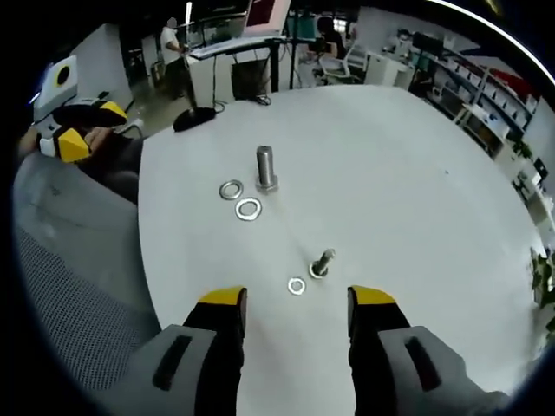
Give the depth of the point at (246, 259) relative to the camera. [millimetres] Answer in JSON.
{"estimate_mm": 200}

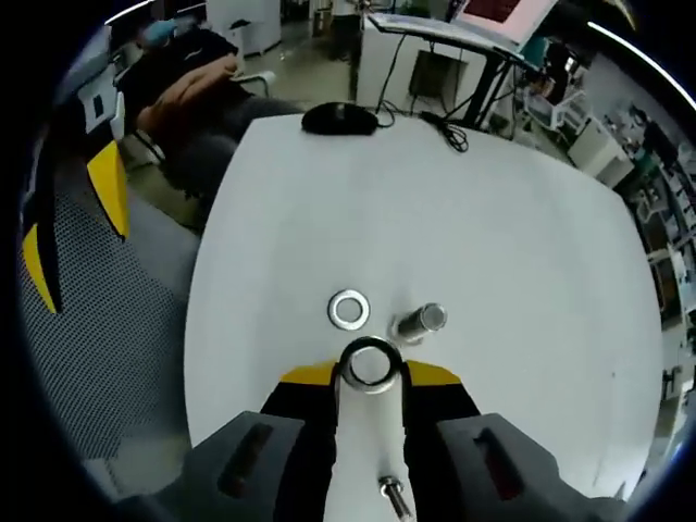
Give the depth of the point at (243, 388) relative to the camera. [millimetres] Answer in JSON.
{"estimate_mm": 157}

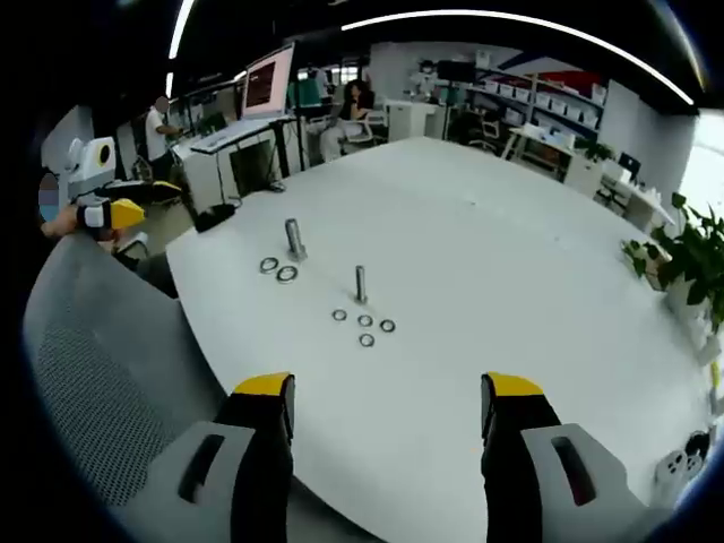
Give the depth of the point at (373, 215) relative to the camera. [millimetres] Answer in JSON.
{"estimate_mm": 476}

